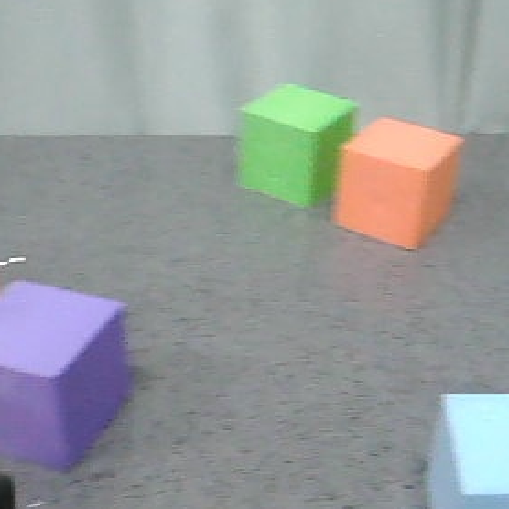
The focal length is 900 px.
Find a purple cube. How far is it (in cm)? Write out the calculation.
Location: (37, 372)
Endpoints: (13, 456), (53, 288)
Size in the image = √((53 − 13)² + (456 − 288)²) = 173 px
Actual size ≈ 8.3 cm
Distance = focal length × actual size ÷ size in the image = 900 × 8.3 ÷ 173 = 43.2 cm
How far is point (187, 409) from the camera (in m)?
0.472
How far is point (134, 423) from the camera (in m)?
0.462
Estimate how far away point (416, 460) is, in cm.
45.2
